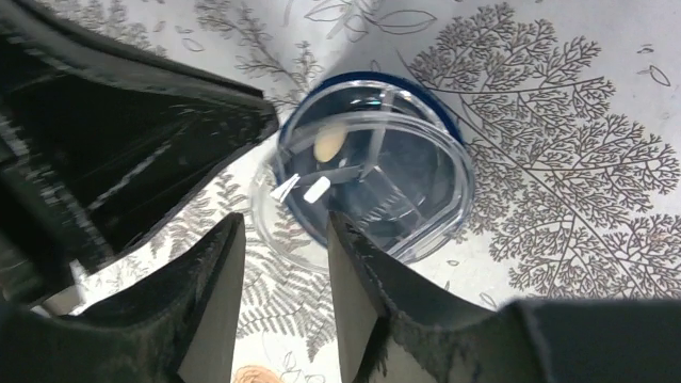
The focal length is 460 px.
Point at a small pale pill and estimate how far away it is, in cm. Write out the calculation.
Position in the image: (331, 136)
Edge pixels: (318, 160), (340, 123)
Apparent size = √((340 − 318)² + (160 − 123)²) = 43 px
Actual size ≈ 1.7 cm
Distance = focal length × actual size ÷ apparent size = 460 × 1.7 ÷ 43 = 18.2 cm
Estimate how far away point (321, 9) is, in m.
0.180
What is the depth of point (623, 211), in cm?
15.2
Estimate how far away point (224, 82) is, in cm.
16.3
